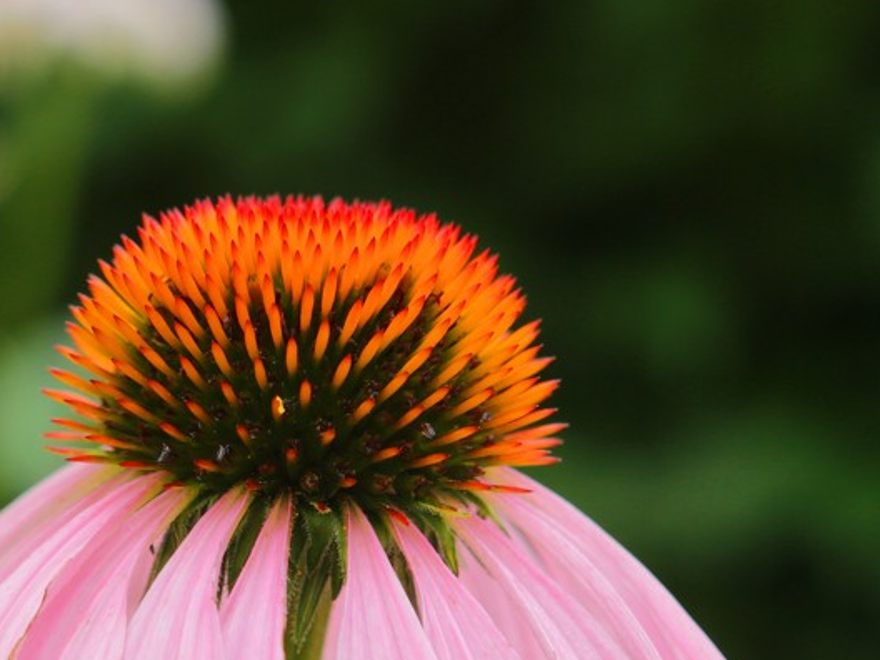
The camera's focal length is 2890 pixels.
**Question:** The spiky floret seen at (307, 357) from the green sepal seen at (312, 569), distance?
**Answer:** Approximately 1.9 centimetres.

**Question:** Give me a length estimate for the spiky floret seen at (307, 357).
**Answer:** Approximately 3.4 centimetres.

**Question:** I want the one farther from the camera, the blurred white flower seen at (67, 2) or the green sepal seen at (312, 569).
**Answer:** The blurred white flower.

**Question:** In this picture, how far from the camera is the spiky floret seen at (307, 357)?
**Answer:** Approximately 20.3 centimetres.

